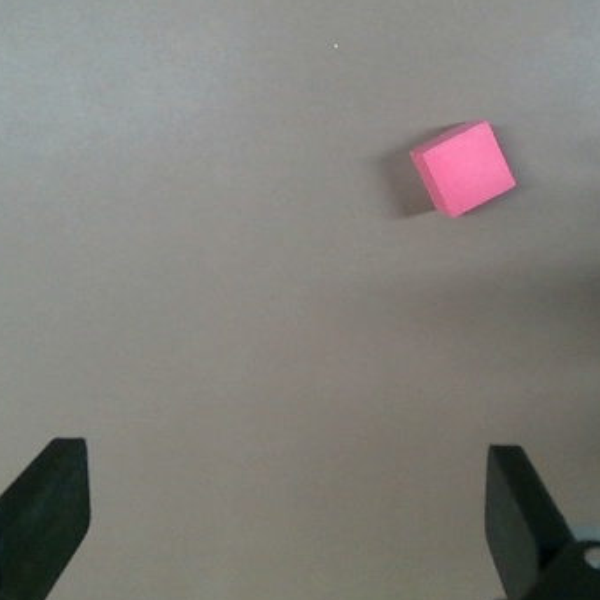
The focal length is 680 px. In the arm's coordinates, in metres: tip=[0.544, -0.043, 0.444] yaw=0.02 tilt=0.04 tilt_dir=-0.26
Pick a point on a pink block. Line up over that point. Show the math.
Pink block: at (462, 167)
Where the gripper would land: (300, 246)
Offset right in the image ≈ 0.133 m
Offset up in the image ≈ 0.069 m
Image right, in the arm's axes = (cos(yaw), sin(yaw)) = (cos(0.02), sin(0.02)) = (1.000, 0.020)
Image up, in the arm's axes = (-sin(yaw), cos(yaw)) = (-0.020, 1.000)
Move = offset right × image right + offset up × image up = 0.133 × (1.000, 0.020) + 0.069 × (-0.020, 1.000) = (0.132, 0.072) m
New position = tip + move = (0.544, -0.043) + (0.132, 0.072) = (0.676, 0.029) m
Distance to move = √(0.132² + 0.072²) = 0.150 m
Lined up already (within 0.02 m)? 0.150 ≥ 0.02, so no
